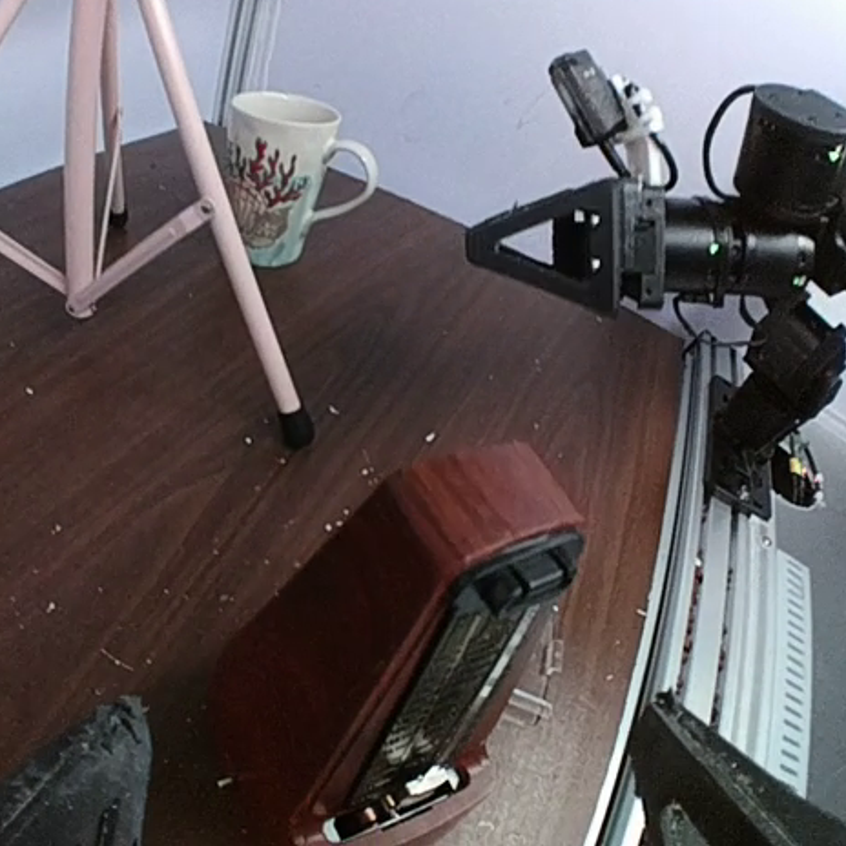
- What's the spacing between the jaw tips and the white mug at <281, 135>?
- About 17.5 inches.
